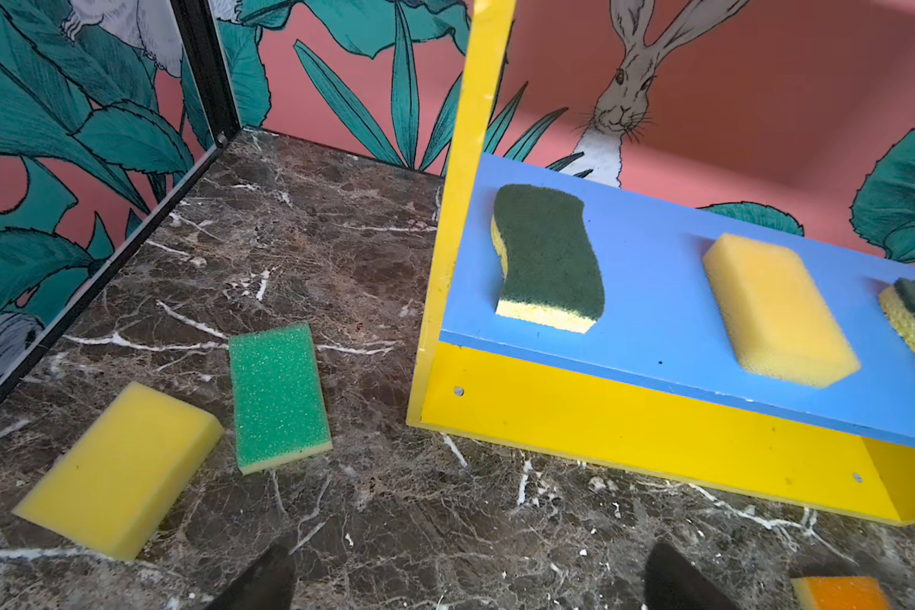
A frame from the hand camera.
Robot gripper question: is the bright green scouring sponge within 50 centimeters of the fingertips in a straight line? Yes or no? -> yes
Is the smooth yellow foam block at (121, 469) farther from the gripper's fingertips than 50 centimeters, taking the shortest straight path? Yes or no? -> no
